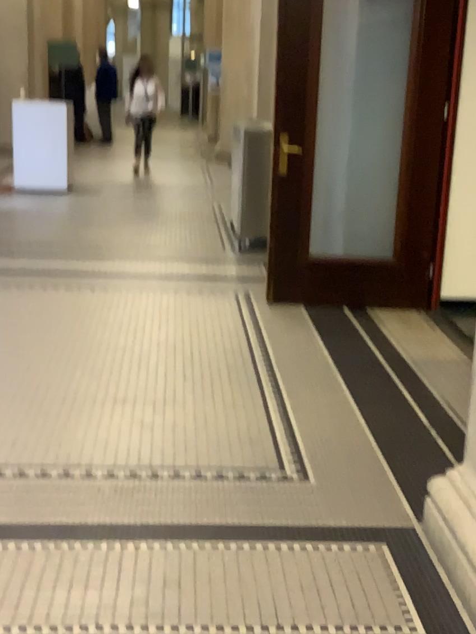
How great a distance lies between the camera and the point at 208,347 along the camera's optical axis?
442 cm

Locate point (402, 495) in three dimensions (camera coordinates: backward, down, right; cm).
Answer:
(-324, 63, 59)

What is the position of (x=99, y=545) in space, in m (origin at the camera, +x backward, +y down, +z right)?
(-2.82, 0.71, -0.43)

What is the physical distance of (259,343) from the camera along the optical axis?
4.50 meters

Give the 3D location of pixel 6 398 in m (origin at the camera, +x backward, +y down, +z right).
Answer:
(-3.90, 0.35, -1.00)

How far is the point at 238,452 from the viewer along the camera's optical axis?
3.46 meters

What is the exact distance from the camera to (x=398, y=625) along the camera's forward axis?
8.14ft

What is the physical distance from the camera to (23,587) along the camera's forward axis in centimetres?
261

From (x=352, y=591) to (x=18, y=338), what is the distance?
241 cm

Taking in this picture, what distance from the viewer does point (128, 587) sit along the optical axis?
2.61 m

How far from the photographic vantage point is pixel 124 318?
4729 mm

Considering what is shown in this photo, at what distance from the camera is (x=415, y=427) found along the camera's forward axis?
12.2ft

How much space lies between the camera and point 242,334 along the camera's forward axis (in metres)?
4.59
